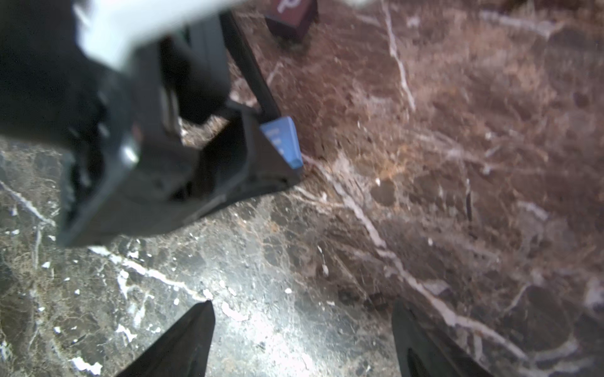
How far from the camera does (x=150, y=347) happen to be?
0.224 ft

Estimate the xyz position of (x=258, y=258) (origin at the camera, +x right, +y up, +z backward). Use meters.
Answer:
(-0.029, -0.044, -0.153)

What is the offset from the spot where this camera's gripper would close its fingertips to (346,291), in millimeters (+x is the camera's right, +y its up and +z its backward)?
(30, -9, -43)

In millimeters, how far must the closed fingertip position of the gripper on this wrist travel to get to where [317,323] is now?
53

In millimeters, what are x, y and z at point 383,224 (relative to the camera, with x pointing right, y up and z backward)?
(55, -19, -138)

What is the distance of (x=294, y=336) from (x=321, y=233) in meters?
0.07

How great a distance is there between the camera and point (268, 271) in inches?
5.91

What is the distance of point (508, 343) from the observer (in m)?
0.12

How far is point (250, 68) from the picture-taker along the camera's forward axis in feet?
0.38

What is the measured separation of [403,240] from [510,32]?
14.4cm

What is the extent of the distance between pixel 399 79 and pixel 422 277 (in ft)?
0.41

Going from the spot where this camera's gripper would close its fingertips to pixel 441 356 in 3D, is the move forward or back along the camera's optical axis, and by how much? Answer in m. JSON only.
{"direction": "back", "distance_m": 0.033}

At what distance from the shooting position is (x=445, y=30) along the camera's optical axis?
146mm

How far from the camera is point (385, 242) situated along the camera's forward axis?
0.448 ft

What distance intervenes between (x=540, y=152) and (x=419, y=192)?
0.07 meters

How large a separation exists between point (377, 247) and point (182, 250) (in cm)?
14.5

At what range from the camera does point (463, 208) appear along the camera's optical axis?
0.13 m

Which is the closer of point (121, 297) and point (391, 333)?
point (391, 333)

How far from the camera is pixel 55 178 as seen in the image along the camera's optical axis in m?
0.21

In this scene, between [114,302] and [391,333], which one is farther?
[114,302]

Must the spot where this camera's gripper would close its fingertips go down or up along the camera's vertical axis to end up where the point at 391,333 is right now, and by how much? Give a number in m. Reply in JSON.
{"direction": "down", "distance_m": 0.029}

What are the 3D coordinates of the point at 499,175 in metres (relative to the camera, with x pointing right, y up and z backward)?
(0.122, 0.011, -0.128)

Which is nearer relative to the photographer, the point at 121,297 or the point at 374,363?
the point at 374,363

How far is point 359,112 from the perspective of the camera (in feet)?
0.50
